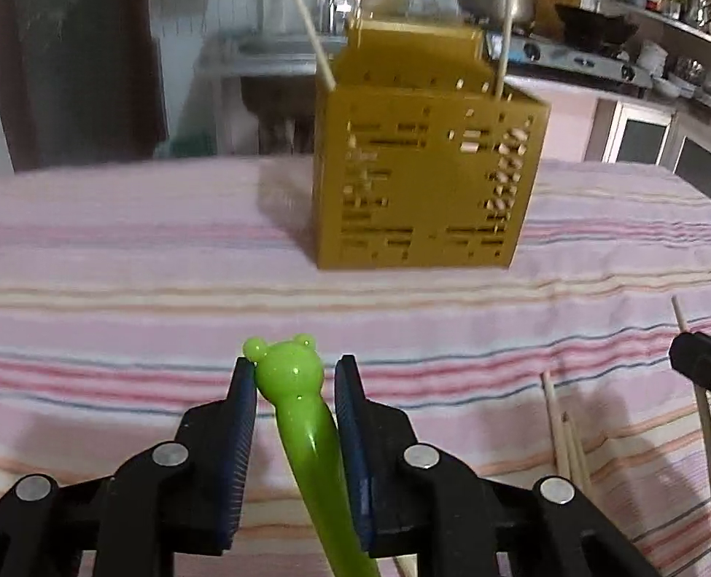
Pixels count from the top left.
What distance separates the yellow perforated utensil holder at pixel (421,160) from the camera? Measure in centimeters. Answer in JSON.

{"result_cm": 27.7}

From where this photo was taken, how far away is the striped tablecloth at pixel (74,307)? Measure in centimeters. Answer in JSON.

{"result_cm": 25.3}

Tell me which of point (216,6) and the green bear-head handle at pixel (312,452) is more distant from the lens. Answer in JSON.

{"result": "point (216,6)"}

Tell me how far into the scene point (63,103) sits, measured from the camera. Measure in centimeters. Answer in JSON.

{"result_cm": 127.0}

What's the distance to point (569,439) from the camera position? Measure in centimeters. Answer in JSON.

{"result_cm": 21.7}

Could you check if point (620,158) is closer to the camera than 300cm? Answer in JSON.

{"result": true}

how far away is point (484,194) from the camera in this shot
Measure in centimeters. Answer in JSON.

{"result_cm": 30.0}

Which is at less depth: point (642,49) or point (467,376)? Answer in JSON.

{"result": "point (467,376)"}

